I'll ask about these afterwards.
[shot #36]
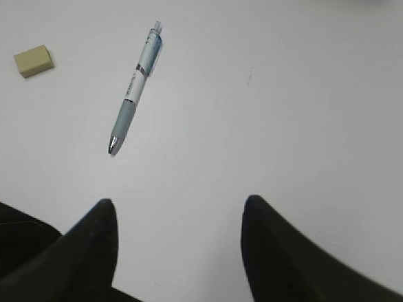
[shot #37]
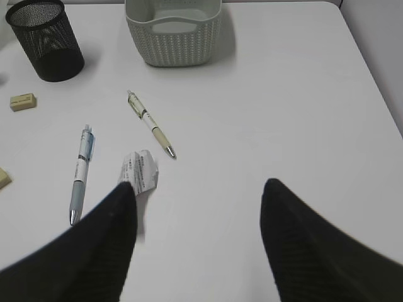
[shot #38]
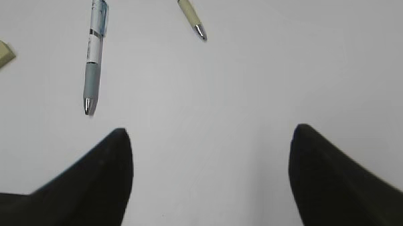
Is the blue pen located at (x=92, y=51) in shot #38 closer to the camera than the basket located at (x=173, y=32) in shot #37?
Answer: Yes
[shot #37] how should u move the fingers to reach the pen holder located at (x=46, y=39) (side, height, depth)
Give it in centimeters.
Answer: Left 21.0 cm, then up 2.0 cm, then forward 36.7 cm
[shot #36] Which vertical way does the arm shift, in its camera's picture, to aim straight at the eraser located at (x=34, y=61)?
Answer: Up
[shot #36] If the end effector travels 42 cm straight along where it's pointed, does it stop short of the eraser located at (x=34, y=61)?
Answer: No
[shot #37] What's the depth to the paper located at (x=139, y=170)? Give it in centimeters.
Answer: Approximately 36.0 cm
